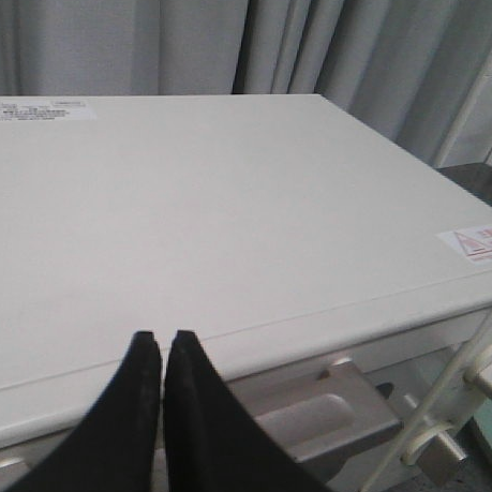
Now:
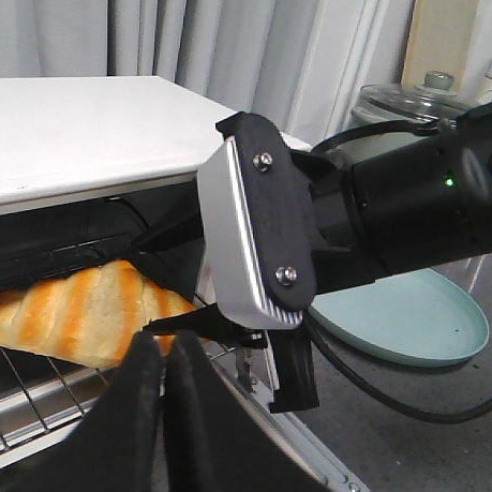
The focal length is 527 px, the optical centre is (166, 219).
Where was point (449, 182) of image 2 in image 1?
moved
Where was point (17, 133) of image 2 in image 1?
[123, 223]
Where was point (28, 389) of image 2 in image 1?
out of view
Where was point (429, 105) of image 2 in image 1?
out of view
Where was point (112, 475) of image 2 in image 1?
on the gripper
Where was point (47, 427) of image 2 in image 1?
out of view
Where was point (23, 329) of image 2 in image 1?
out of view
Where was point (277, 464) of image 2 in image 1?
on the gripper
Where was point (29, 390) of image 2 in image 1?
out of view
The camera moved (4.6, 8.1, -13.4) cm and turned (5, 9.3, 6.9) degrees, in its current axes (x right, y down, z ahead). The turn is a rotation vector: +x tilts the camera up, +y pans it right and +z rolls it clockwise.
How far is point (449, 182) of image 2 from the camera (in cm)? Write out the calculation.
Match in image 1: it moved, so can't triangulate
Estimated depth: about 20.2 cm
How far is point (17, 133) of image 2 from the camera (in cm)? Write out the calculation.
Match in image 1: (123, 223)
Lens distortion: small
Corrected for the turn = (123, 223) rotated by (-5, -9.3, -6.9) degrees = (38, 280)
Shift in y = 280 - 133 = 147 px
Pixels from centre = 280 - 219 = 61 px
Depth = (focal length * move down - pixels from centre * move ahead) / shift = (527 * 8.1 - 61 * (-13.4)) / 147 = (4268.7 - (-817.4)) / 147 = 5086.1 / 147 = 34.6 cm
